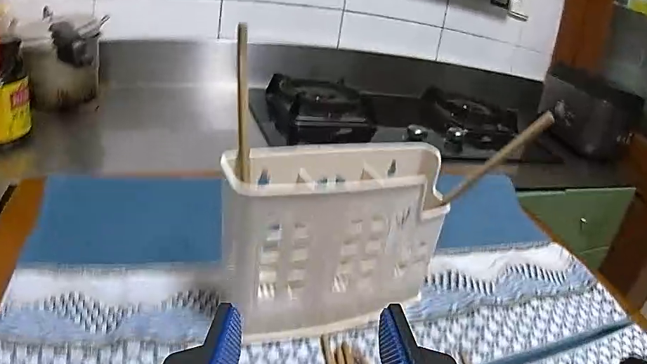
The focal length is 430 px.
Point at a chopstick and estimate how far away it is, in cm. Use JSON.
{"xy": [544, 121], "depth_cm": 31.2}
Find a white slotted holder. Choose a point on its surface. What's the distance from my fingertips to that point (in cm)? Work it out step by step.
Where the fingertips would meet: at (308, 319), depth ~ 13.1 cm
White slotted holder: at (330, 235), depth ~ 31.4 cm
Forward = object depth - fingertip depth = 31.4 - 13.1 = 18.3 cm
Right of the fingertips ~ 1.5 cm
Down from the fingertips ~ -1.4 cm
Straight-line distance = sqrt(forward**2 + right**2 + down**2) = sqrt(18.3**2 + 1.5**2 + (-1.4)**2) = 18.4 cm
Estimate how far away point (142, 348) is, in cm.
31.5
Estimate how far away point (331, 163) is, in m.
0.358
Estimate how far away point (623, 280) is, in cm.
113.8
